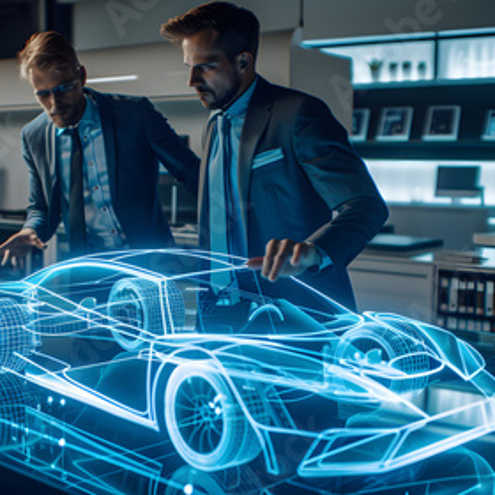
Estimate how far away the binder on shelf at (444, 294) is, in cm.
372.3
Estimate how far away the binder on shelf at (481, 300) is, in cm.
369.5
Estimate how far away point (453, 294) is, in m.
3.72
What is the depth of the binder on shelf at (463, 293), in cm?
370.4
